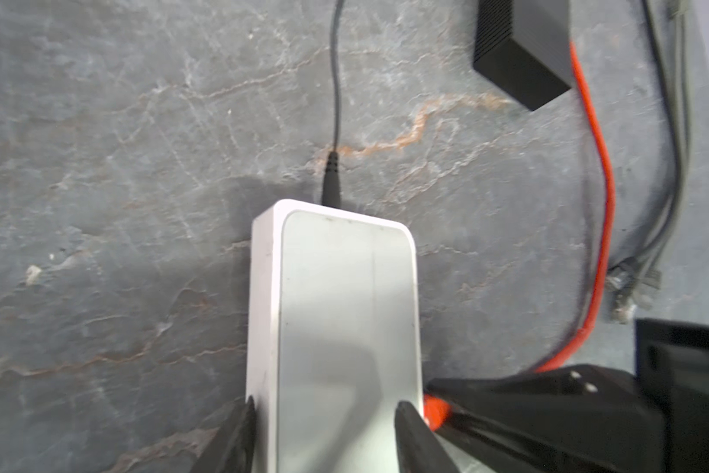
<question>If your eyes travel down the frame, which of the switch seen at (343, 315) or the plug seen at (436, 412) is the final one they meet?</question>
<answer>The plug</answer>
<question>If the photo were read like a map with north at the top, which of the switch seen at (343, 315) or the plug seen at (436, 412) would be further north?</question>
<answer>The switch</answer>
